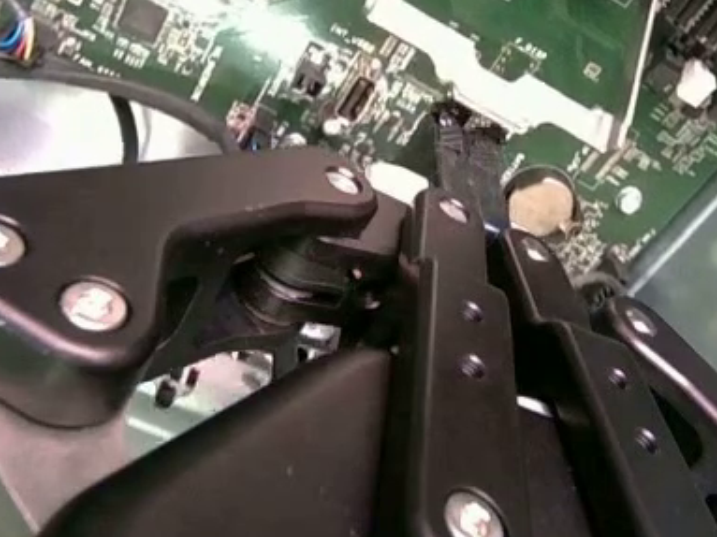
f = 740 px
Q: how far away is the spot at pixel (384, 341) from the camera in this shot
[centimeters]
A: 10.7 cm.
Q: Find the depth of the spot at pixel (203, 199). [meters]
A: 0.096 m.
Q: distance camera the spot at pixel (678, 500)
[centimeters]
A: 8.0 cm.
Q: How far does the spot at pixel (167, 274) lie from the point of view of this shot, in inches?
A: 3.3 in.
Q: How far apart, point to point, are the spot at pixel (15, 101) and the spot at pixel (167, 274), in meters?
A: 0.169 m.
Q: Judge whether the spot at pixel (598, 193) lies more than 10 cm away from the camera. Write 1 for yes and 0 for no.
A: 1
